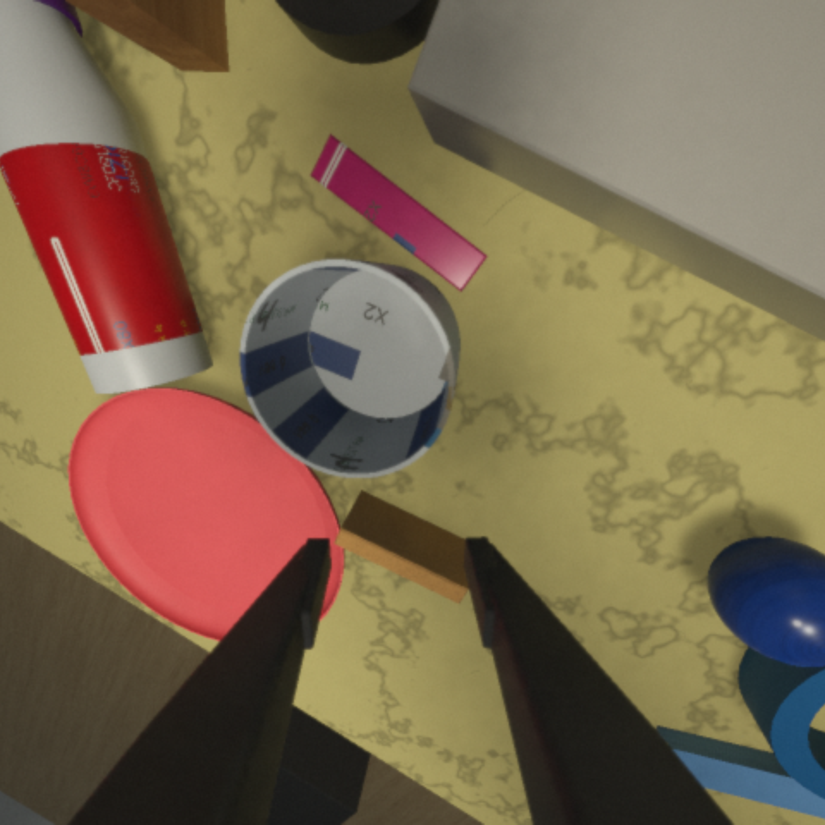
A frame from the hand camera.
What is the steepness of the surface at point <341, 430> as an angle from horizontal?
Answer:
about 88°
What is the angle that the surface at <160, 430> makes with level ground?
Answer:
about 0°
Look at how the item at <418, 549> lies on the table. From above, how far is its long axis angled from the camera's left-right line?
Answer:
about 23°
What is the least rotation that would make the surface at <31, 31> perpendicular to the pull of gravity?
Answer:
about 50°
